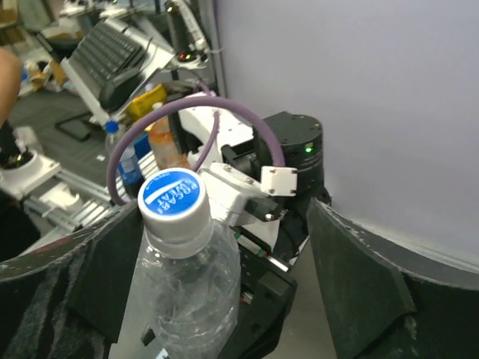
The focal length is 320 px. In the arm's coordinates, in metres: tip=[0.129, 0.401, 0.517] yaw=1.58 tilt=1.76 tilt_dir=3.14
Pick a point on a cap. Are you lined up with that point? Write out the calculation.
Cap: at (173, 200)
Going straight down, the gripper lands at: (235, 276)
Offset right in the picture: about -0.020 m
Offset up in the picture: about -0.010 m (measured in the arm's xy plane; from this camera angle, the point appears above the landing spot)
Picture right, in the arm's axes = (cos(yaw), sin(yaw)) = (cos(1.58), sin(1.58)) = (-0.009, 1.000)
Picture up, in the arm's axes = (-sin(yaw), cos(yaw)) = (-1.000, -0.009)
Move = offset right * picture right + offset up * picture up = -0.020 * (-0.009, 1.000) + (-0.010) * (-1.000, -0.009) = (0.010, -0.020) m
Target = tip + move = (0.129, 0.401) + (0.010, -0.020) = (0.139, 0.381) m
Length of the move = sqrt(0.010^2 + (-0.020)^2) = 0.022 m
Lined up (within 0.02 m)? 0.022 >= 0.02, so no
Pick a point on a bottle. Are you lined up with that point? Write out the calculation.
Bottle: at (189, 262)
Going straight down, the gripper lands at: (235, 276)
Offset right in the picture: about -0.020 m
Offset up in the picture: about -0.011 m (measured in the arm's xy plane; from this camera angle, the point appears above the landing spot)
Picture right, in the arm's axes = (cos(yaw), sin(yaw)) = (cos(1.58), sin(1.58)) = (-0.009, 1.000)
Picture up, in the arm's axes = (-sin(yaw), cos(yaw)) = (-1.000, -0.009)
Move = offset right * picture right + offset up * picture up = -0.020 * (-0.009, 1.000) + (-0.011) * (-1.000, -0.009) = (0.011, -0.020) m
Target = tip + move = (0.129, 0.401) + (0.011, -0.020) = (0.140, 0.381) m
Length of the move = sqrt(0.011^2 + (-0.020)^2) = 0.023 m
Lined up (within 0.02 m)? 0.023 >= 0.02, so no
